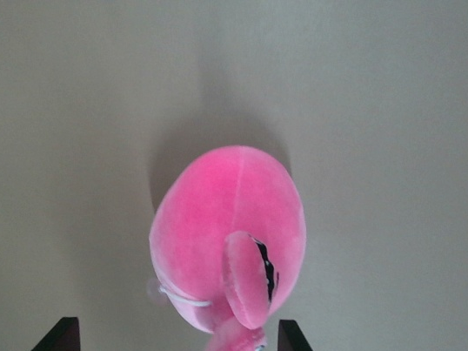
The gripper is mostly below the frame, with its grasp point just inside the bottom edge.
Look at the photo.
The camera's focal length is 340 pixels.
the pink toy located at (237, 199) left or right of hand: right
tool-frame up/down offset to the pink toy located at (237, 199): 0.063m up
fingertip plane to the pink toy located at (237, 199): 0.108m
